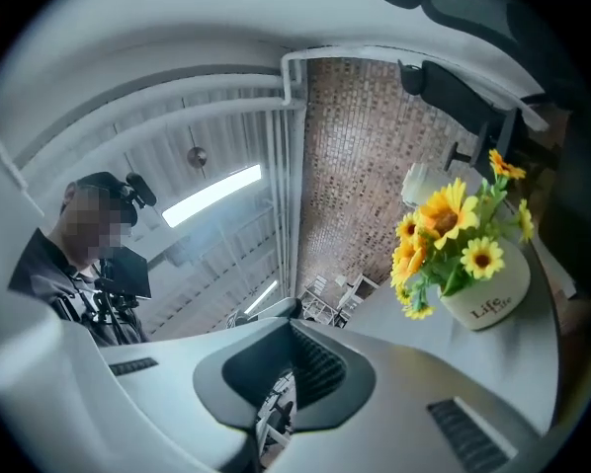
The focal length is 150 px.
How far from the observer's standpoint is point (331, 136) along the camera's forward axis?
64.55 inches

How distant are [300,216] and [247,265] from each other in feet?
4.904

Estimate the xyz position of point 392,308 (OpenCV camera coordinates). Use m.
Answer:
(0.345, 0.251, 0.445)

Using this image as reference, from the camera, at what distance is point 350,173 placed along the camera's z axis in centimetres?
178.6

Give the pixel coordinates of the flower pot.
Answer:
[481,295]

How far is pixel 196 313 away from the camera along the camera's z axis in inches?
86.85

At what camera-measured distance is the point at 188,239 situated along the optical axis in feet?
6.006

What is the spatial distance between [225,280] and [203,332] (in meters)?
1.982

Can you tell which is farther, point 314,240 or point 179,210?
point 314,240

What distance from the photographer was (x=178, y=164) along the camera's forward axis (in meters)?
1.312

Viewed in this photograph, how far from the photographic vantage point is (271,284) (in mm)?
3700

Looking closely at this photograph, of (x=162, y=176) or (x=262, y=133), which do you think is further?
(x=262, y=133)

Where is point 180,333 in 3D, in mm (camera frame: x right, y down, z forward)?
(-2551, 2167, 2428)

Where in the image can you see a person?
(82,246)

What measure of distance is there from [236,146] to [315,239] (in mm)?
2202

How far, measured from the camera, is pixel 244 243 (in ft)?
9.615

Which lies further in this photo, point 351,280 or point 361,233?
point 351,280

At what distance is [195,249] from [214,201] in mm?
1090

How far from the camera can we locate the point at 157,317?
182.9 cm
